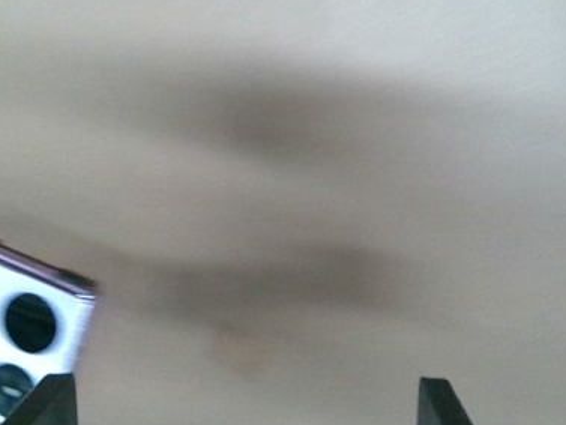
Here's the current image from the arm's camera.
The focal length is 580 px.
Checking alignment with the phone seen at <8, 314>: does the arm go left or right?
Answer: left
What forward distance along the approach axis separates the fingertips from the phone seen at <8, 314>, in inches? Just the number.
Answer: 4.4
